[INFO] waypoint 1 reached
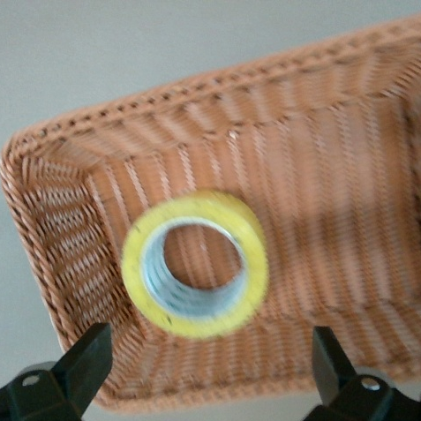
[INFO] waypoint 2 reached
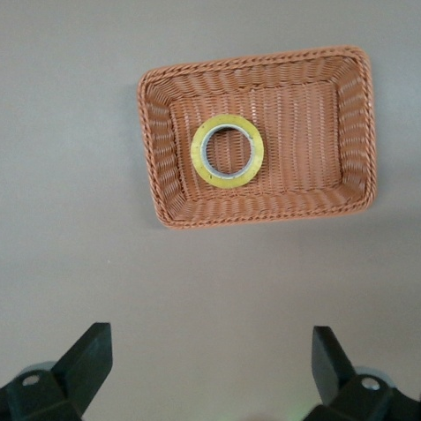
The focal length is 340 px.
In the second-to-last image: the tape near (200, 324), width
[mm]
around 112 mm
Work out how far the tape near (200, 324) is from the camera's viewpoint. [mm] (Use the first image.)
around 268 mm
